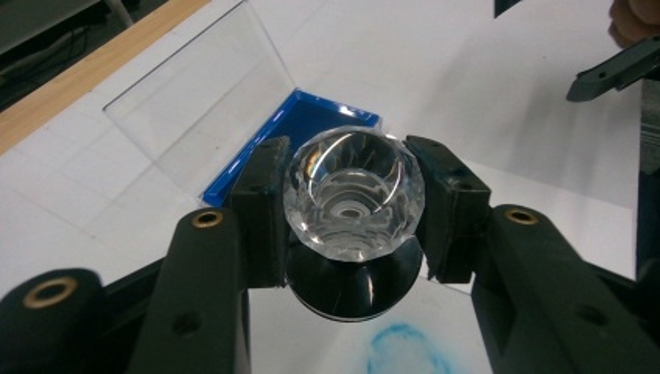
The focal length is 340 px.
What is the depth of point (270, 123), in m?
0.287
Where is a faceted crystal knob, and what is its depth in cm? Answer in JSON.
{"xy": [354, 183], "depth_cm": 8.4}
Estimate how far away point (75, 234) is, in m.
0.256
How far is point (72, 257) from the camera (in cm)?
24.5
